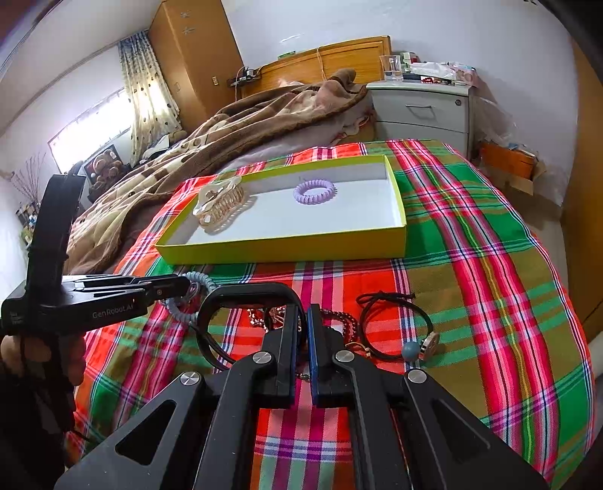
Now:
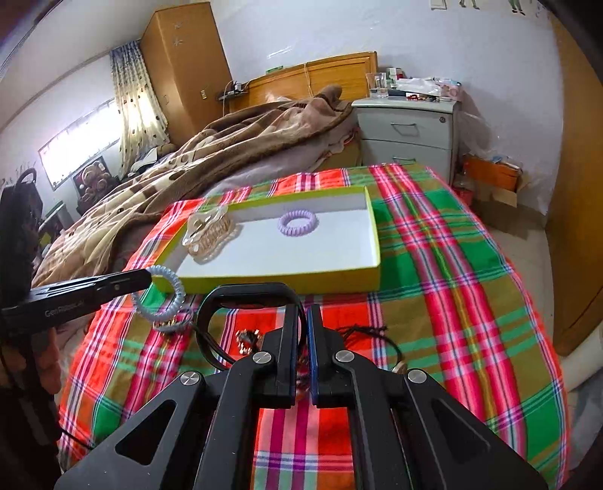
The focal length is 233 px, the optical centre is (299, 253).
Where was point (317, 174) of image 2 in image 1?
[333, 148]
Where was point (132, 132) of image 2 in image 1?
[144, 120]
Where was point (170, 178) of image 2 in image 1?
[182, 160]
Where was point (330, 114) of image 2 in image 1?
[344, 96]
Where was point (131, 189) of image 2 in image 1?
[142, 174]
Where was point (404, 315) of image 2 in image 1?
[432, 283]
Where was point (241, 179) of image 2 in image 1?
[255, 158]
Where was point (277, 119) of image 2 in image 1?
[290, 102]
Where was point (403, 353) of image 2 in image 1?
[433, 324]
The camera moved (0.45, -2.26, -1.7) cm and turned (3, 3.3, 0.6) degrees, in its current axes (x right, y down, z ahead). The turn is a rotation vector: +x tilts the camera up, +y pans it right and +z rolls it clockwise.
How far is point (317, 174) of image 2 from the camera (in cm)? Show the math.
In image 1: (333, 148)
Lens distortion: too large to triangulate
Estimated depth ≈ 41.5 cm
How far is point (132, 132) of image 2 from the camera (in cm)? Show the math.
In image 1: (144, 120)
Lens distortion: too large to triangulate
Estimated depth ≈ 175.5 cm
